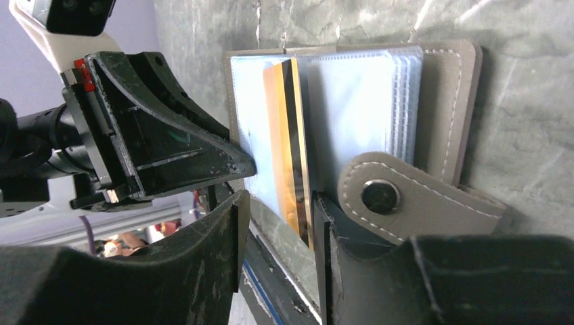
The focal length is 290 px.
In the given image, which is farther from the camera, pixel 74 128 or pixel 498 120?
pixel 74 128

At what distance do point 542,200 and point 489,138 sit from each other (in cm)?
2.0

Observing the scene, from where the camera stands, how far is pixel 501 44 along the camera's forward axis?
0.074 m

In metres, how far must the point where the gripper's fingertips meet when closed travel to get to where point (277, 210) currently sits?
0.031

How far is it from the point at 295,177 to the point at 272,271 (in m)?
0.139

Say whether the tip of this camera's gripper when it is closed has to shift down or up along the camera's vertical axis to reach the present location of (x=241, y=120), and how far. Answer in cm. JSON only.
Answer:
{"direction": "up", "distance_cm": 4.5}

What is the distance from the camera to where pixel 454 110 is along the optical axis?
0.083 metres

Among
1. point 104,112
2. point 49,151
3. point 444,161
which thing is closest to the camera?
point 444,161

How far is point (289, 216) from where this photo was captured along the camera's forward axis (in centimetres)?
15.8

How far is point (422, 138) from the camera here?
94 millimetres

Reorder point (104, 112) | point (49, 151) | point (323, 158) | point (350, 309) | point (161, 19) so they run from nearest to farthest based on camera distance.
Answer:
point (350, 309) < point (323, 158) < point (104, 112) < point (49, 151) < point (161, 19)

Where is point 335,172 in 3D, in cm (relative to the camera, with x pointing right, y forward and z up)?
(1.8, 12.4, -0.5)

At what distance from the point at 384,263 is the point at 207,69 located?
0.313 meters

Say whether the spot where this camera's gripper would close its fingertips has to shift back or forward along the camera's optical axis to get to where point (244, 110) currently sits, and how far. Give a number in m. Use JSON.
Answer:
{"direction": "forward", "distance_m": 0.036}

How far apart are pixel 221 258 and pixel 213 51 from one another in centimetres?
24.5

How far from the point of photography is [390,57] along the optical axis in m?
0.086

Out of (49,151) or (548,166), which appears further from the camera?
(49,151)

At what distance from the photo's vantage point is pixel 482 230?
3.08 inches

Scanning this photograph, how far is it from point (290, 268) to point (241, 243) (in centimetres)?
10.2

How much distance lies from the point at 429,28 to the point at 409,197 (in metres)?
0.052

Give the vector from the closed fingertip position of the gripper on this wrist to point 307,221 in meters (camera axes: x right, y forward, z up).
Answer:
(0.013, -0.005, -0.011)

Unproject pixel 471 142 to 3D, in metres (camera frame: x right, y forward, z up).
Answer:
(0.052, 0.085, 0.005)

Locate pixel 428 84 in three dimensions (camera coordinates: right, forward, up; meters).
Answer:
(0.041, 0.088, 0.023)

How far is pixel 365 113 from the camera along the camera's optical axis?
3.93 inches

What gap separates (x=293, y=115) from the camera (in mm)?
130

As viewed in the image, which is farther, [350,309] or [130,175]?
[130,175]

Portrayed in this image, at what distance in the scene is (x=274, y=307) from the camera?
26.2 cm
